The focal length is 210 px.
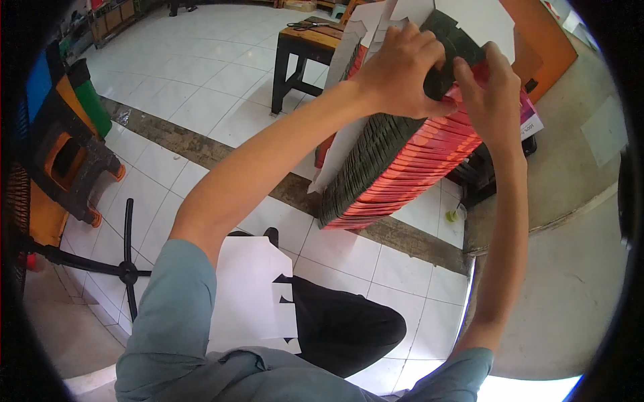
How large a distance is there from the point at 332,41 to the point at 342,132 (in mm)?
430

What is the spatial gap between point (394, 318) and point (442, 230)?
1.936 ft

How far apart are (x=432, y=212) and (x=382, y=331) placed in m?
0.66

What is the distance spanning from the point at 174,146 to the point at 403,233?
1098 millimetres

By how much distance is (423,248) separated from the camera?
0.85 m

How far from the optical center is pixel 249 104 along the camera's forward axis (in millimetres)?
925

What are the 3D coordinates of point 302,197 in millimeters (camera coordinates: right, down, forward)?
(-71, -4, 788)

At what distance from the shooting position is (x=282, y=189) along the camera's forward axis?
30.84 inches

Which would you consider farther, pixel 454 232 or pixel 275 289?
pixel 454 232

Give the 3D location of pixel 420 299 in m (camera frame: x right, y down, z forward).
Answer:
(0.434, 0.445, 0.746)

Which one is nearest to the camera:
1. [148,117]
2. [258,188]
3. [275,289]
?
[258,188]

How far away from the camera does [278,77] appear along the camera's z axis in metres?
0.75

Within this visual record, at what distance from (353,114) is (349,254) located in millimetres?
623

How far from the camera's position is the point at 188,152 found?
0.74 metres

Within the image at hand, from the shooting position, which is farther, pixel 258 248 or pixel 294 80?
pixel 294 80

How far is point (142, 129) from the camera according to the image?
2.414ft

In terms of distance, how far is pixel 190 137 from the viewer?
766 mm

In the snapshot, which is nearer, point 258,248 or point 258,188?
point 258,188

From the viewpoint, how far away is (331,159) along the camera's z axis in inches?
18.83

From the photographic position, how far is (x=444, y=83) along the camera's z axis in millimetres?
180

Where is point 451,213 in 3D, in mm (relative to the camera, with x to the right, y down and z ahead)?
(665, 77, 902)

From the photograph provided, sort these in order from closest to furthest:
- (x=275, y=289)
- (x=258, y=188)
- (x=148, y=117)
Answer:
(x=258, y=188)
(x=275, y=289)
(x=148, y=117)

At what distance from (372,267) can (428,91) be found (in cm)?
69.5
